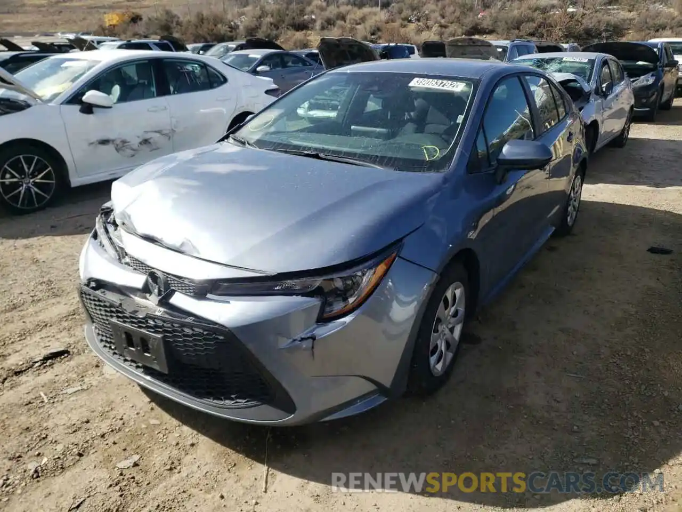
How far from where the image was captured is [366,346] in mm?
2346

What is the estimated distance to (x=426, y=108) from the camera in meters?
3.38

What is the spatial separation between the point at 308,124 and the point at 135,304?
177 cm

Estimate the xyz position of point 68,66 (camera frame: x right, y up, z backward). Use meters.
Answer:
(-3.07, 2.13, -6.41)

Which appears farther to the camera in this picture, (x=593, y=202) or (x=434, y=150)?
(x=593, y=202)

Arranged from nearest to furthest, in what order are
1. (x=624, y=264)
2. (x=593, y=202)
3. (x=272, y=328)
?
1. (x=272, y=328)
2. (x=624, y=264)
3. (x=593, y=202)

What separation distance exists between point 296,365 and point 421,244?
2.62 feet

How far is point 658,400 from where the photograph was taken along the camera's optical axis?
9.89 feet

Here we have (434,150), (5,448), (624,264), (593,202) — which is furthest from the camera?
(593,202)

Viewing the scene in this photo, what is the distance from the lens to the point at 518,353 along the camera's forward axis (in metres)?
3.46

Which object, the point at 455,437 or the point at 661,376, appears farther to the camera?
the point at 661,376

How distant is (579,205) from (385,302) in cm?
488

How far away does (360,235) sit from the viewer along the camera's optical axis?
7.84ft

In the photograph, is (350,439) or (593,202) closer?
(350,439)

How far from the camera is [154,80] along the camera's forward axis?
666cm

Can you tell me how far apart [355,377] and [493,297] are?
146 cm

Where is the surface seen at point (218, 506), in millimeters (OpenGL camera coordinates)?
(-497, -1013, -2299)

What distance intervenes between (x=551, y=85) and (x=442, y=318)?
9.80 feet

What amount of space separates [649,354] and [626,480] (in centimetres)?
123

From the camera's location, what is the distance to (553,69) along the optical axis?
28.2 feet

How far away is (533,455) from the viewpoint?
261 cm

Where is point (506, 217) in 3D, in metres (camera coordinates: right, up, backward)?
(1.01, 0.23, -3.45)

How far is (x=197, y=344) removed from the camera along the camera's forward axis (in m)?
2.27
